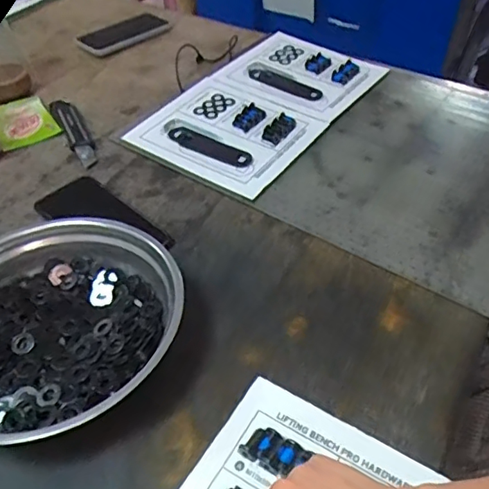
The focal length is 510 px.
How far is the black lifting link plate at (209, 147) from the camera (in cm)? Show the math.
Edges: (168, 131), (250, 164)
True span ≈ 11.7 cm
Span in pixels = √((250 − 168)² + (164 − 131)²) = 88 px
Depth = focal length × true span ÷ span in pixels = 510 × 11.7 ÷ 88 = 67.8 cm
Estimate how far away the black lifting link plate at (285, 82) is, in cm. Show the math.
Edges: (249, 69), (321, 98)
True span ≈ 12.0 cm
Span in pixels = √((321 − 249)² + (98 − 69)²) = 78 px
Depth = focal length × true span ÷ span in pixels = 510 × 12.0 ÷ 78 = 78.5 cm
